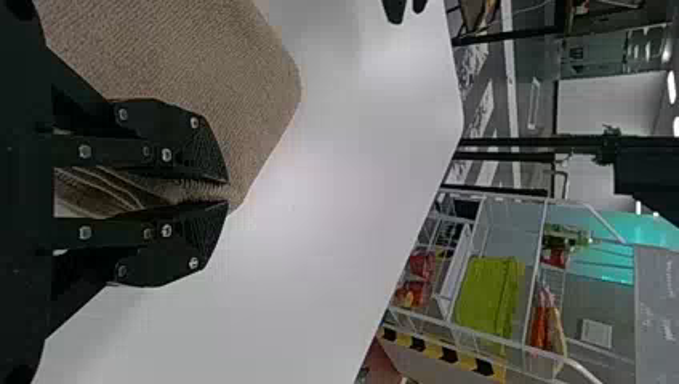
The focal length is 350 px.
Q: In terms of distance from the camera, by what margin does the spot at (518, 58) exceed the spot at (223, 280)?
A: 5.30 m
Q: Range to the spot at (287, 277)?
A: 0.36 m
Q: Which one is deeper in the image, the spot at (439, 316) or the spot at (639, 93)?
A: the spot at (639, 93)
Q: Looking at this photo, is the spot at (599, 186) or the spot at (484, 100) farther from where the picture was taken?
A: the spot at (599, 186)
Q: Estimate the distance that separates the spot at (287, 277) and the spot at (439, 316).
A: 1.81 m
Q: what is distance between the spot at (518, 58) and the spot at (639, 93)
A: 4.78 m
